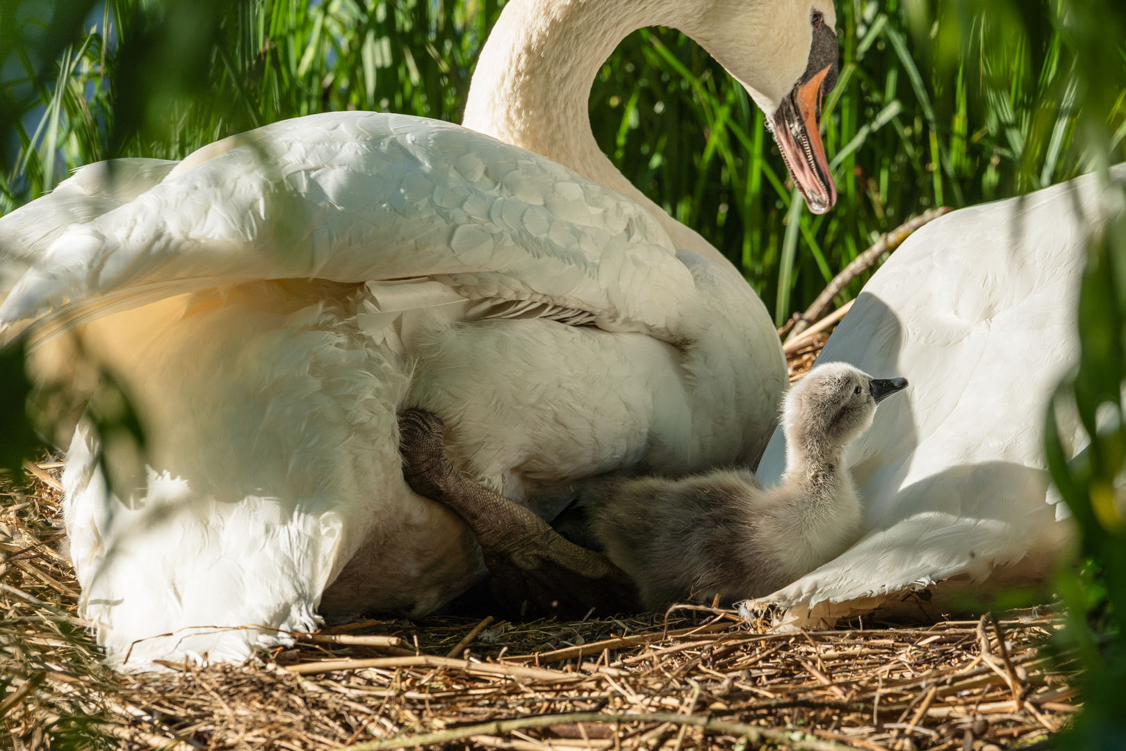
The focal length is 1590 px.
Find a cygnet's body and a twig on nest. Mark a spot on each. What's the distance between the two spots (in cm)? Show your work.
Cygnet's body: pixel (744, 511), depth ≈ 89.5 cm
Twig on nest: pixel (431, 663), depth ≈ 78.2 cm
Gap across the image ≈ 18.0 cm
Depth gap = 89.5 − 78.2 = 11.3 cm
Straight-line distance = √(gap across the image² + depth gap²) = √(18.0² + 11.3²) = 21.3 cm
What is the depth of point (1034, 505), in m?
0.782
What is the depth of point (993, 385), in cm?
82.5
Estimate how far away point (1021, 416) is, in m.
0.805
